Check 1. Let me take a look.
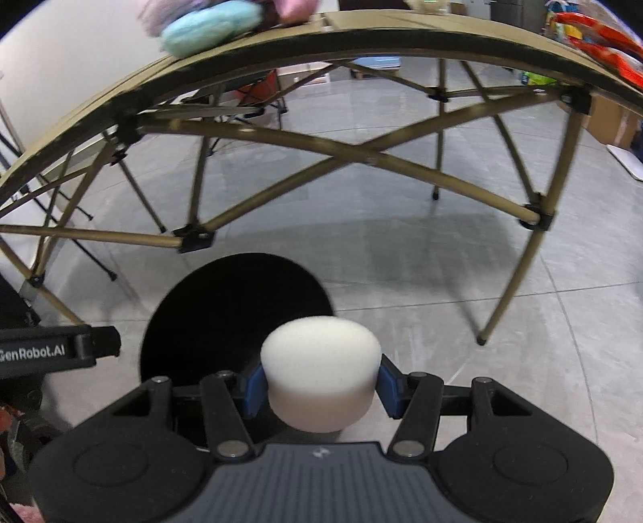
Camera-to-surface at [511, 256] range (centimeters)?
The depth is 60.3 cm.
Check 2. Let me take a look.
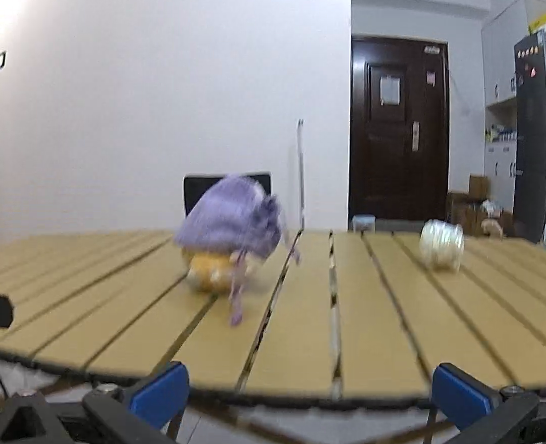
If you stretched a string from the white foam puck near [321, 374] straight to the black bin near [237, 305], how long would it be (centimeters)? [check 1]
About 30.5 cm.
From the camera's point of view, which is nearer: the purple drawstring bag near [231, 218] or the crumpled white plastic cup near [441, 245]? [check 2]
the purple drawstring bag
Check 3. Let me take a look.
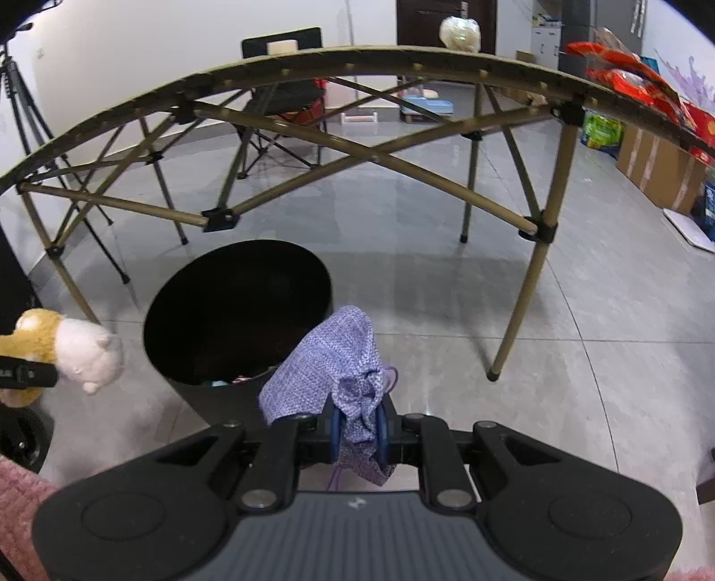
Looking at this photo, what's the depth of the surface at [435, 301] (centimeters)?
69.4 cm.
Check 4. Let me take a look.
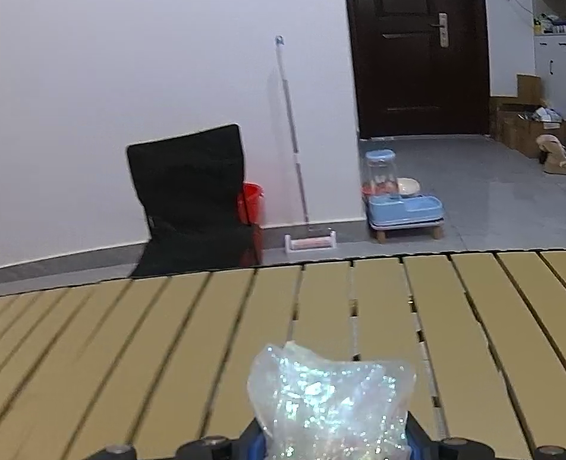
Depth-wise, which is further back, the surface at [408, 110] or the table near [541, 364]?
The surface at [408, 110] is the farther one.
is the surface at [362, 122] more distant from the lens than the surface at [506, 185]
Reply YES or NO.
YES
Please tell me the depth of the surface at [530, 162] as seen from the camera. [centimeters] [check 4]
Estimated at 279.8 cm.
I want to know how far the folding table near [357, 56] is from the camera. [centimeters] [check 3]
18.2 cm or so.
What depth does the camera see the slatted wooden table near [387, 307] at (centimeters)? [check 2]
Roughly 33.0 cm.
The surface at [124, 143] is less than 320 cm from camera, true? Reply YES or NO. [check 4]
YES
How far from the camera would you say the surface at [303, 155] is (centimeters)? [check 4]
Maybe 168.3 cm.
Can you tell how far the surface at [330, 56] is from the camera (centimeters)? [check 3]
Looks like 18.3 cm.
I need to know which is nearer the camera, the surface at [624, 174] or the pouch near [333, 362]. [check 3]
The pouch near [333, 362] is nearer the lens.
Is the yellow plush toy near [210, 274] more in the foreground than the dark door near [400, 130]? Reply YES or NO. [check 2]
YES
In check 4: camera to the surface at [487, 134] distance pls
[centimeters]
Depth: 362.6 cm.
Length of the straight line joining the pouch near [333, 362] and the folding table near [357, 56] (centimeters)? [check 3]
Roughly 21.4 cm in a straight line.
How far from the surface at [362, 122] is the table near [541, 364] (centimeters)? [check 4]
The distance is about 368.4 cm.
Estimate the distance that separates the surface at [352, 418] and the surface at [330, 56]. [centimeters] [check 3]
It's about 23.9 cm.
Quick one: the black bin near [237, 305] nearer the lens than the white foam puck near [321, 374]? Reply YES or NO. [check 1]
NO
